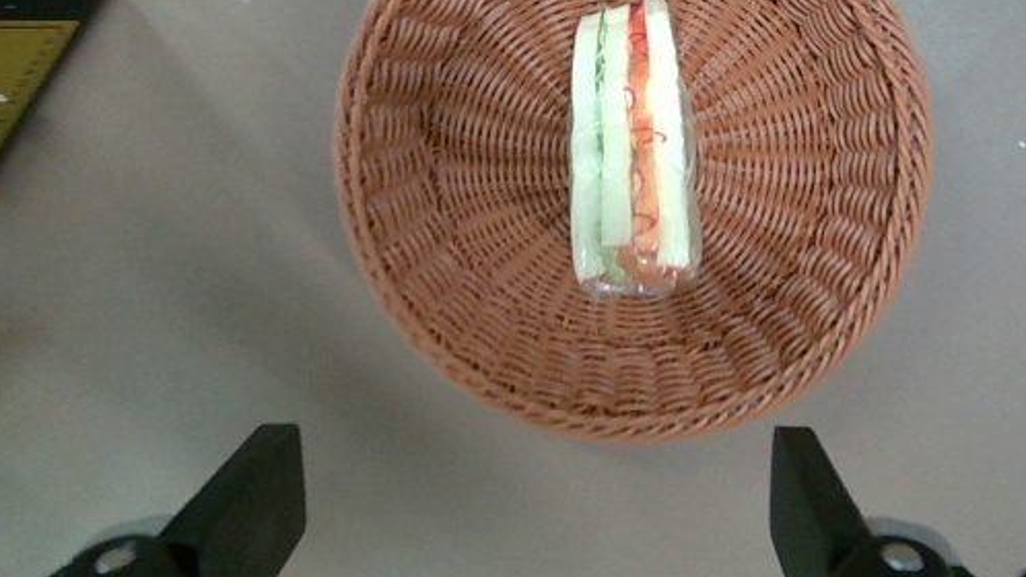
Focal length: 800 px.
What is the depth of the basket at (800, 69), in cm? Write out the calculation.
Actual size ~ 28.9 cm
Edges: (336, 147), (928, 147)
Apparent size = 928 - 336 = 592 px
Depth = focal length * actual size / apparent size = 800 * 28.9 / 592 = 39.1 cm
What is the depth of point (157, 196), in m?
0.474
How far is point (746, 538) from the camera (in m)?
0.484
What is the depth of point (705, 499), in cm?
48.1
